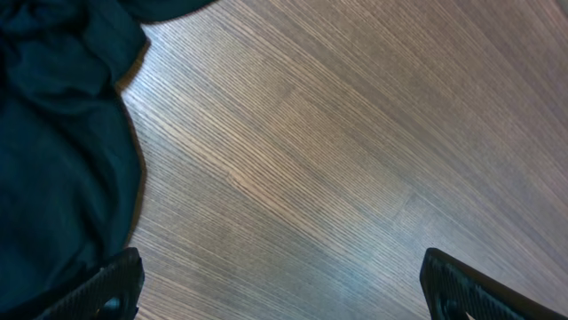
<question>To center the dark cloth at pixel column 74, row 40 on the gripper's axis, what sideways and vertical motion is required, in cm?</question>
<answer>Left by 14 centimetres, then up by 6 centimetres.</answer>
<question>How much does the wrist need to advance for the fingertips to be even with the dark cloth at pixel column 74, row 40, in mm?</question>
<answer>135 millimetres.</answer>
